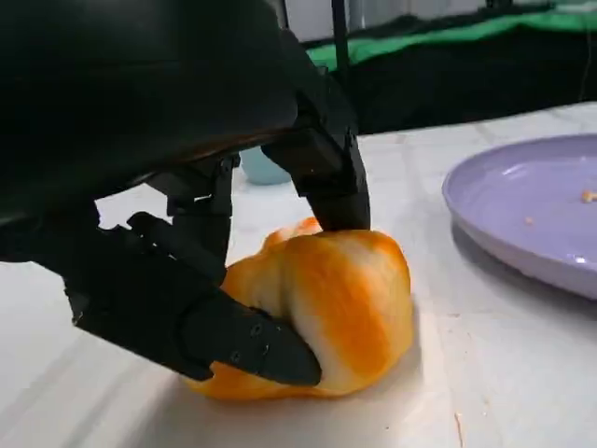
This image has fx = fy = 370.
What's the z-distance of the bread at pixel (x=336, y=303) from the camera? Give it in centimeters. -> About 11.6 centimeters from the camera.
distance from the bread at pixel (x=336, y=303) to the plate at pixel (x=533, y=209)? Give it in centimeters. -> 17.0 centimeters
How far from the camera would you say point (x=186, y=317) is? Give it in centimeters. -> Around 8.9 centimeters.
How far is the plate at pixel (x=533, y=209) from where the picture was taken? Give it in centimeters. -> Looks like 22.1 centimeters.
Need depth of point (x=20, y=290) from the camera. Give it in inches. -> The camera is 9.8 inches from point (x=20, y=290).
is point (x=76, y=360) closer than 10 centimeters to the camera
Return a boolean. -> False
